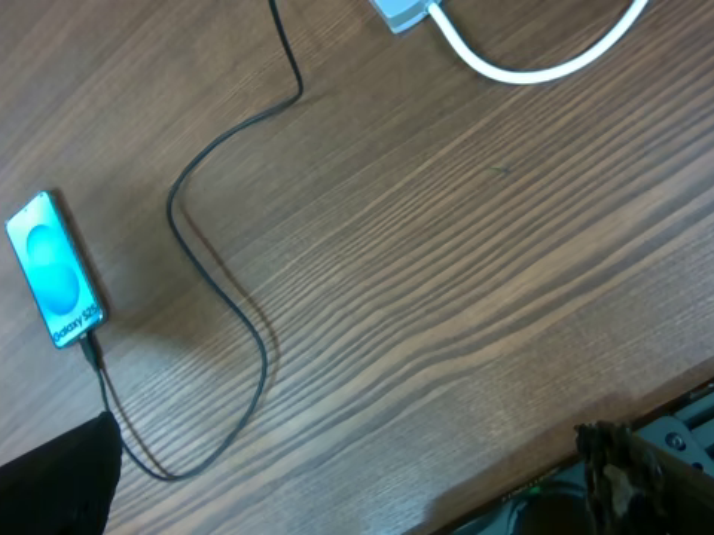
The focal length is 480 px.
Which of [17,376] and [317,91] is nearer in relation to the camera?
[317,91]

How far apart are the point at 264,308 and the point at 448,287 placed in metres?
0.152

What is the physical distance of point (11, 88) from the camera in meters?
0.494

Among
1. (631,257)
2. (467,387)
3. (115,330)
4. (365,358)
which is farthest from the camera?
(115,330)

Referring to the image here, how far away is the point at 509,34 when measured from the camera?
1.135 ft

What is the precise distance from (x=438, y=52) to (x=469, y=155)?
0.271 ft

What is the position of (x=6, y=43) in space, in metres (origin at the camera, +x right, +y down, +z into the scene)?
(-0.367, -0.235, 0.497)

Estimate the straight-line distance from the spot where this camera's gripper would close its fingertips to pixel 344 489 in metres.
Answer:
0.316

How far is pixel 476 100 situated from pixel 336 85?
0.111m

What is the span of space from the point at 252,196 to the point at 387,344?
0.166 meters

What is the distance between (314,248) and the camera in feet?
1.275

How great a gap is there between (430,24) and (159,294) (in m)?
0.320

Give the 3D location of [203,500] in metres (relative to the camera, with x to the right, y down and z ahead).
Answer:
(-0.133, 0.202, 0.415)

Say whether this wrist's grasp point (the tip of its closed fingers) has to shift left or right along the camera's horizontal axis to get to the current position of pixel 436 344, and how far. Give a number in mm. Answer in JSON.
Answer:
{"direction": "right", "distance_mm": 60}

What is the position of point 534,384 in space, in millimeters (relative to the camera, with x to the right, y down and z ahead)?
(125, 82, 339)

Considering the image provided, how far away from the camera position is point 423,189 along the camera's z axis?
363 millimetres

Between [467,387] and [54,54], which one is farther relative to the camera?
[54,54]

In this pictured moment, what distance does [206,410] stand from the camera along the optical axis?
416 mm

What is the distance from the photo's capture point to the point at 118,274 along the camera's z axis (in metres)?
0.447

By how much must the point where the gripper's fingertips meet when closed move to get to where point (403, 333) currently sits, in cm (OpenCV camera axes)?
(3.6, 1.5, 27.2)

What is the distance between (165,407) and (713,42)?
497mm

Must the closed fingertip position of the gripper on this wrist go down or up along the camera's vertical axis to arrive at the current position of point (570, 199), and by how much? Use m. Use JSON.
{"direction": "up", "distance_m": 0.081}

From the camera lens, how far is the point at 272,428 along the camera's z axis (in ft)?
1.303

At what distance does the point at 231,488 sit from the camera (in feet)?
1.337

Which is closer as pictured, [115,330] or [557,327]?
[557,327]

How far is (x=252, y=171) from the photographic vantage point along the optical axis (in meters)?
0.406

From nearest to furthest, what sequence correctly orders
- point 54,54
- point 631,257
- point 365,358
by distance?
1. point 631,257
2. point 365,358
3. point 54,54
